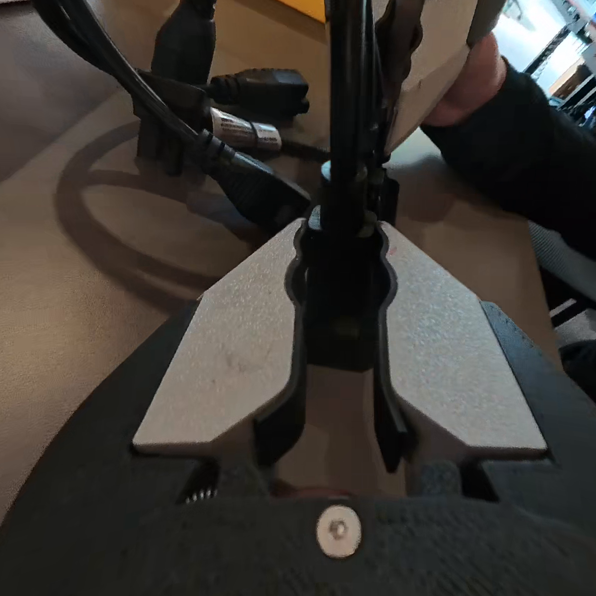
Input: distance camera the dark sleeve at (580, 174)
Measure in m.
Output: Depth: 0.297m.
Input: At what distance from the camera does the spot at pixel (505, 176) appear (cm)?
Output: Estimated at 30.2cm.
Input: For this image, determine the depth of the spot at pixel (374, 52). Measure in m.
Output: Around 0.111m.
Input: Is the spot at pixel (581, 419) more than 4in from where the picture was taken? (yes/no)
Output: No.
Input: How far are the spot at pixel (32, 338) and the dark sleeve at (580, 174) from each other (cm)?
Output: Straight line: 38.5cm.
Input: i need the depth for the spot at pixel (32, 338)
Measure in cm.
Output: The depth is 15.1cm.
